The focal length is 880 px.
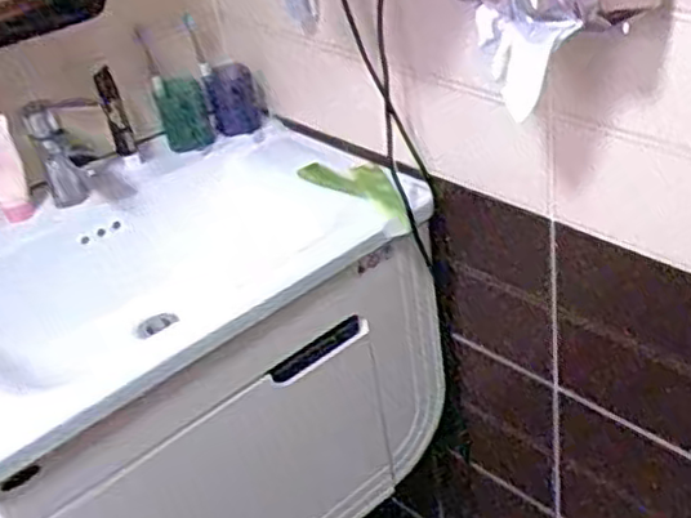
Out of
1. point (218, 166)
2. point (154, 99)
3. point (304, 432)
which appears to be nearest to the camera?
point (304, 432)

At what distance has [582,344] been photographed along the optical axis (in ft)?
4.237

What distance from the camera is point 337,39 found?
147.5 cm

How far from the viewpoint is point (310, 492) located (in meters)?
1.474

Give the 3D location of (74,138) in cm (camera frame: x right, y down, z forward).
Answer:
(-43.4, -19.4, 151.4)

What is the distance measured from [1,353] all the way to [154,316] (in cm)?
21.4

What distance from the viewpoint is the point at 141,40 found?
5.401 feet

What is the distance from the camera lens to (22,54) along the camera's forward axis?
1.470 metres

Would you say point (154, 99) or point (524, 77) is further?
point (154, 99)

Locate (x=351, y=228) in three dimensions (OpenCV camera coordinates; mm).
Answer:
(10, -44, 1303)

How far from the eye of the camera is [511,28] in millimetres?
880

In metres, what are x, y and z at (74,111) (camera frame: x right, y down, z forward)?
(-0.426, -0.234, 1.489)

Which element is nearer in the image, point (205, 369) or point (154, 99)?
point (205, 369)

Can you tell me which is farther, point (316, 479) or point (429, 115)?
point (316, 479)

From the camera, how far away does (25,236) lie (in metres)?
1.502

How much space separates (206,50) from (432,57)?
2.147ft

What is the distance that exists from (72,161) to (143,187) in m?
0.119

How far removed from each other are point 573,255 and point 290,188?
511mm

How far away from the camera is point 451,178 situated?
1324 millimetres

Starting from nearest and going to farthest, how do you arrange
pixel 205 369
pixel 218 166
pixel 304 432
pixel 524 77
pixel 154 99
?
pixel 524 77, pixel 205 369, pixel 304 432, pixel 218 166, pixel 154 99

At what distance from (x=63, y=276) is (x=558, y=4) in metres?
0.971

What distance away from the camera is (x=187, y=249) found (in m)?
1.495

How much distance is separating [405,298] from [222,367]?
285 millimetres
